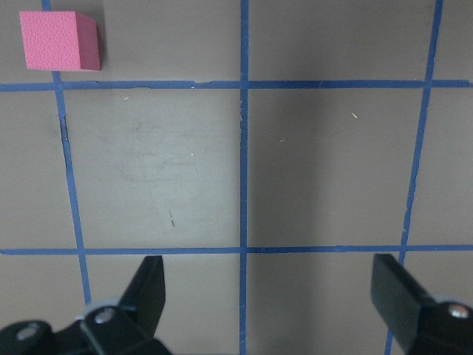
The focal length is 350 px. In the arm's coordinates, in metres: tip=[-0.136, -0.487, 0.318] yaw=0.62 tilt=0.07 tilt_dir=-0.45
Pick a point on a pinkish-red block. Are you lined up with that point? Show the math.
Pinkish-red block: pixel (60, 38)
Going straight down, the gripper lands at: (248, 143)
Gap right in the picture: about -0.203 m
Gap up in the picture: about 0.130 m
Picture right, in the arm's axes = (cos(yaw), sin(yaw)) = (cos(0.62), sin(0.62)) = (0.814, 0.581)
Picture up, in the arm's axes = (-sin(yaw), cos(yaw)) = (-0.581, 0.814)
Move = gap right * picture right + gap up * picture up = -0.203 * (0.814, 0.581) + 0.130 * (-0.581, 0.814) = (-0.241, -0.012) m
Target = tip + move = (-0.136, -0.487) + (-0.241, -0.012) = (-0.377, -0.499) m
Length of the move = sqrt((-0.241)^2 + (-0.012)^2) = 0.241 m
Lined up (within 0.02 m)? 0.241 >= 0.02, so no
